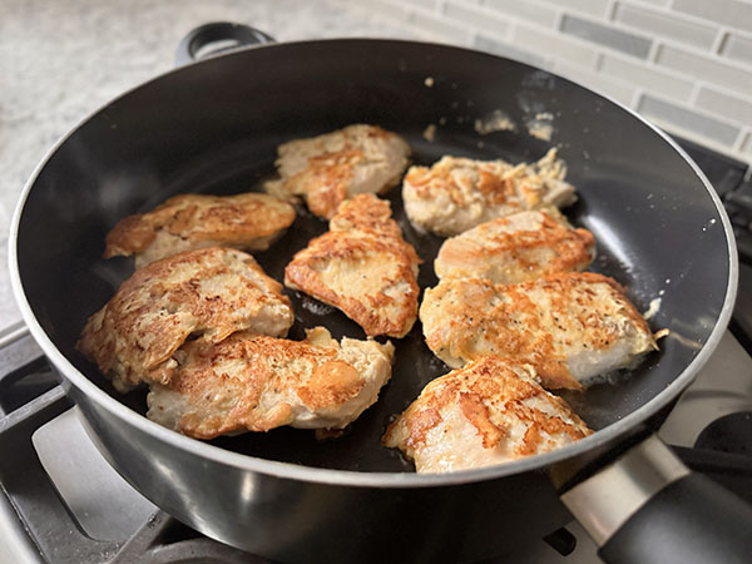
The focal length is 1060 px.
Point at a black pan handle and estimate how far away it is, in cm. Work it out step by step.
Pixel: (218, 40)
Endpoints: (177, 50), (270, 35)
Size in pixels = √((270 − 177)² + (50 − 35)²) = 94 px
True size ≈ 5.9 cm
Distance from the camera = focal length × true size ÷ size in pixels = 1060 × 5.9 ÷ 94 = 66.5 cm
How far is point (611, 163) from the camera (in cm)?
63.8
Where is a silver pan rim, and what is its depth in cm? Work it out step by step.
Pixel: (350, 474)
Endpoints: (44, 349), (716, 344)
Size in pixels = √((716 − 44)² + (349 − 344)²) = 672 px
True size ≈ 27.5 cm
Distance from the camera = focal length × true size ÷ size in pixels = 1060 × 27.5 ÷ 672 = 43.4 cm
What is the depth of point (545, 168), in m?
0.664
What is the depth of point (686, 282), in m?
0.583
